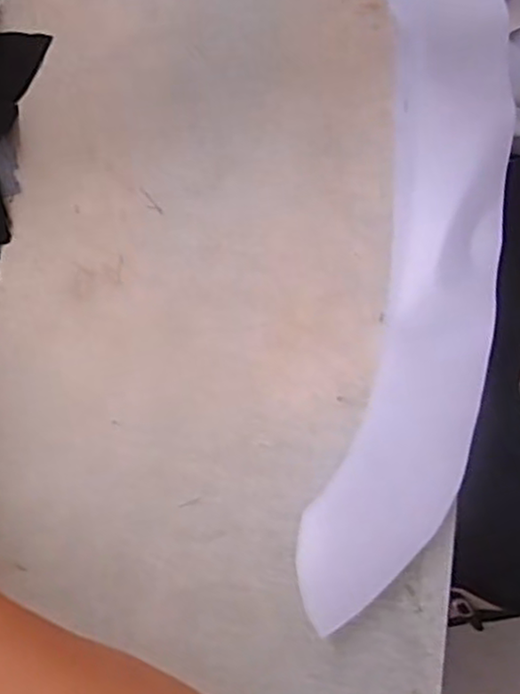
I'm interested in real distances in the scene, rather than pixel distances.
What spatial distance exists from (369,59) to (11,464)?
0.327m

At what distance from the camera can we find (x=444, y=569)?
382 millimetres

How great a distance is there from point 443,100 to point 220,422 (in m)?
0.235

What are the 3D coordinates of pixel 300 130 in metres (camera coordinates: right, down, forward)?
(0.026, -0.136, 0.427)

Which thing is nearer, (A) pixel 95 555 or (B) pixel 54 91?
(A) pixel 95 555

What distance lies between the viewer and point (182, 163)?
1.387 feet

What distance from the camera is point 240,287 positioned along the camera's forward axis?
1.341ft

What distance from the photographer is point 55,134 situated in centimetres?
42.1

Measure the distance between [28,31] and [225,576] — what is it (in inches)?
13.83

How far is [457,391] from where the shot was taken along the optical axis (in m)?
0.384

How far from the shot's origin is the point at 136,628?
373mm

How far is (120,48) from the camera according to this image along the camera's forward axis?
17.19 inches

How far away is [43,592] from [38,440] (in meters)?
0.079

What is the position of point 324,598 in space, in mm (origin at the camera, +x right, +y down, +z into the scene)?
(33, 130, 364)

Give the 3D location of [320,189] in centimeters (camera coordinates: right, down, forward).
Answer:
(3.7, -9.7, 41.9)

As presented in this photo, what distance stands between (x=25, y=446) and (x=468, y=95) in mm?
330

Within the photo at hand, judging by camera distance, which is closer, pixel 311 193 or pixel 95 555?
pixel 95 555

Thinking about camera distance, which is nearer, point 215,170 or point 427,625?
point 427,625

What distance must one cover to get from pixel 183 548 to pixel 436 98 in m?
0.302

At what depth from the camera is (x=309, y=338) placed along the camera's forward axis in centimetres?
40.5

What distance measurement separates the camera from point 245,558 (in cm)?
38.2
